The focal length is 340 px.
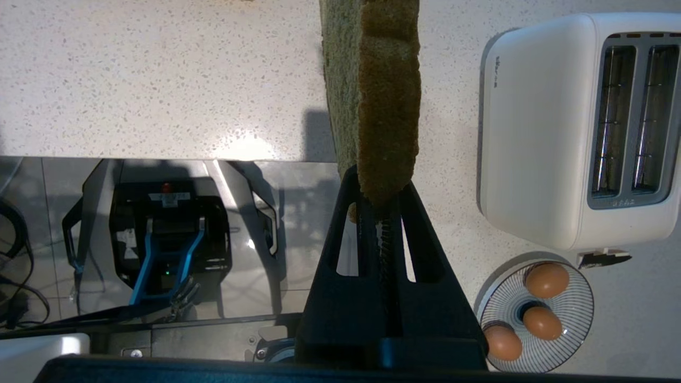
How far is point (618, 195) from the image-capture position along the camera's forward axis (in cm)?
31.3

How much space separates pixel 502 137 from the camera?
386 mm

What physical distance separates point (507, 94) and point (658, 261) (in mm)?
403

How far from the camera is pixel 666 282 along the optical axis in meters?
0.530

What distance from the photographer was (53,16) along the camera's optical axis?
0.346 m

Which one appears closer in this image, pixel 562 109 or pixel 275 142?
pixel 562 109

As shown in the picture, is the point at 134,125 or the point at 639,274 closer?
the point at 134,125

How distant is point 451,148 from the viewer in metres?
0.442

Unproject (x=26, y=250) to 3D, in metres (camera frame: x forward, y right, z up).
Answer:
(1.114, -1.031, -0.190)

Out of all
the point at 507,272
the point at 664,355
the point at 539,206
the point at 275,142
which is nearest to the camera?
the point at 539,206

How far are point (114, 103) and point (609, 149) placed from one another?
0.503 meters

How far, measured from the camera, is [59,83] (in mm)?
359

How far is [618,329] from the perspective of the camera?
529 mm

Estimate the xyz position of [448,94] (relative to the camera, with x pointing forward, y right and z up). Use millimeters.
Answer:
(427, 131, 122)

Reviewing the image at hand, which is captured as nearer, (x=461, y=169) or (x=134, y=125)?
(x=134, y=125)

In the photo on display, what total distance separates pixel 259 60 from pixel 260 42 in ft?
0.062

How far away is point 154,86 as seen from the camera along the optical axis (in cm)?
37.2

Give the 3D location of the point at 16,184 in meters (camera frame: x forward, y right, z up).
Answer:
(1.101, -1.051, 0.027)

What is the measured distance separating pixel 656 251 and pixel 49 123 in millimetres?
824

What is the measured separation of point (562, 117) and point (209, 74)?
354 mm

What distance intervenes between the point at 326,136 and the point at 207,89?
0.142 metres

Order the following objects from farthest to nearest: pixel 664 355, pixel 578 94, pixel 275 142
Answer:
pixel 664 355 → pixel 275 142 → pixel 578 94

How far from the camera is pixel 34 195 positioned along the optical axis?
43.64 inches
